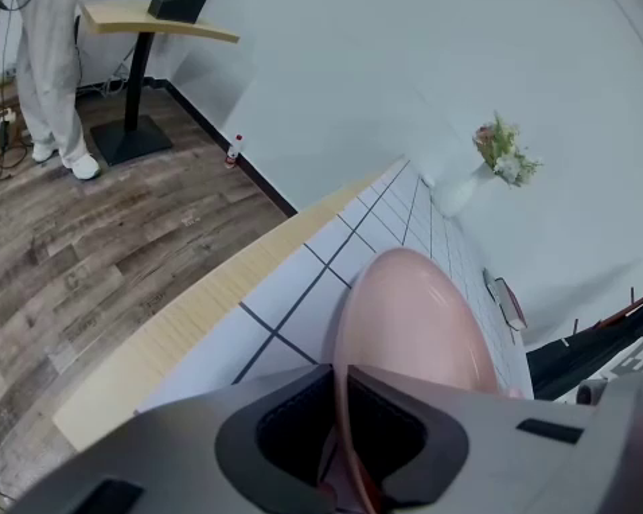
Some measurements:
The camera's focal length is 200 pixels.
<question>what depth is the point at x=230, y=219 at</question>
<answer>100.7cm.</answer>
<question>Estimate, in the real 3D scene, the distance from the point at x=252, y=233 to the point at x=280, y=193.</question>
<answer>31.8cm.</answer>
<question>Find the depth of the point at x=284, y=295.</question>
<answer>12.2cm.</answer>
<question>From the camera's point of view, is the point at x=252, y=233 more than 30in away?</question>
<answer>Yes.</answer>
